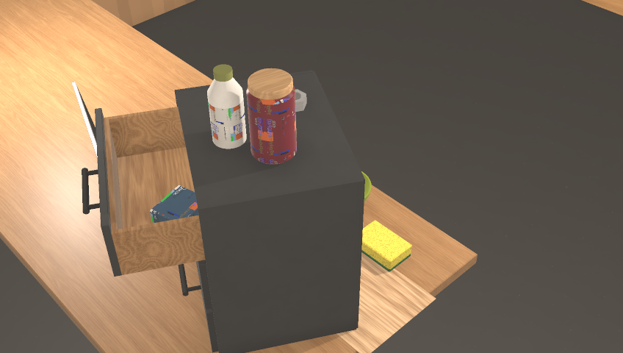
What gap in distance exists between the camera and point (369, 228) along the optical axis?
1.57 meters

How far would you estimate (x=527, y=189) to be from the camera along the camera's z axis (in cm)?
298.6

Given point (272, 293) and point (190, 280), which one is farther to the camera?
point (190, 280)

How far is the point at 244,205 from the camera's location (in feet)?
3.76

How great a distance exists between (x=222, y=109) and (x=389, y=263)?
51.8 cm

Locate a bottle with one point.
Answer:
(226,109)

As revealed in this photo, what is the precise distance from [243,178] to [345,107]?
2277 mm

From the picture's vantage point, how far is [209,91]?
3.904ft

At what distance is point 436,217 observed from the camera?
2.87 m

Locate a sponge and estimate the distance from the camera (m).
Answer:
(384, 245), 1.535 m

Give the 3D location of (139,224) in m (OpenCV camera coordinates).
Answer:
(-0.292, 0.082, 1.276)

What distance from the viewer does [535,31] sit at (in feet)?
12.89

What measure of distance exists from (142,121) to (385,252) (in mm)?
544

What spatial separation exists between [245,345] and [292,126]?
436 millimetres

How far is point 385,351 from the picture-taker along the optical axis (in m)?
2.40

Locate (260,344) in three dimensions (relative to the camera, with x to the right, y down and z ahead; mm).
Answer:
(-93, 306, 1372)

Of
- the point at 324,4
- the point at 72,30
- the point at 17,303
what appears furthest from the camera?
the point at 324,4

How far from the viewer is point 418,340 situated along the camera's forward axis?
7.985ft

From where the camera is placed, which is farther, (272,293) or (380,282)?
(380,282)
